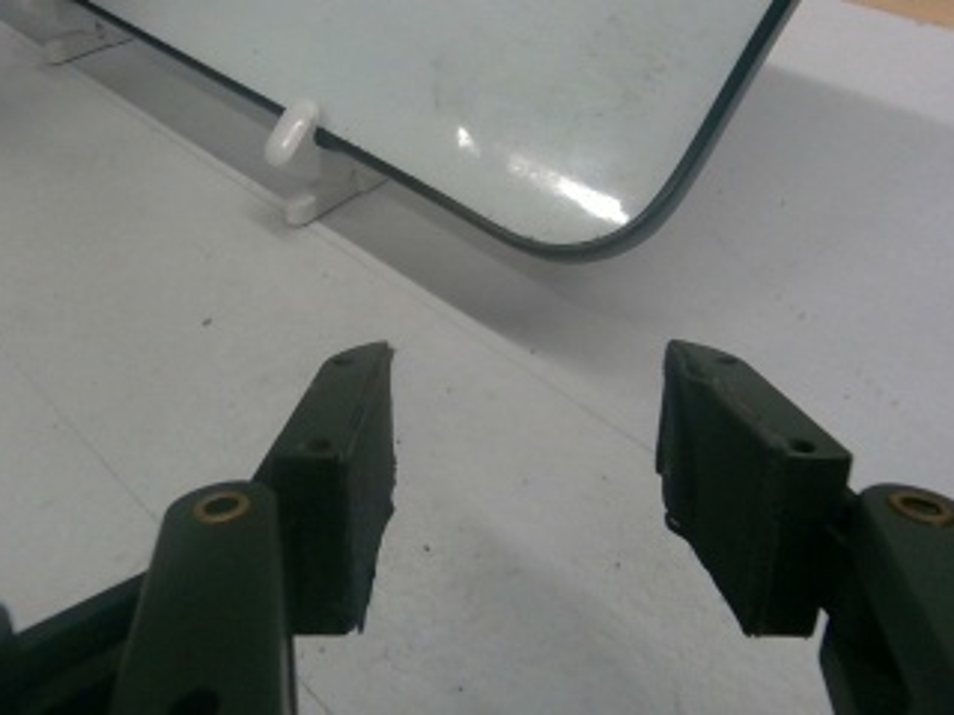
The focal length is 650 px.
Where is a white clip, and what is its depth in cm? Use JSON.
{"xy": [341, 180], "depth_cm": 21.8}
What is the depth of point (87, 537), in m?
0.150
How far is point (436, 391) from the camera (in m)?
0.176
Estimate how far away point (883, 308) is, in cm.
19.6
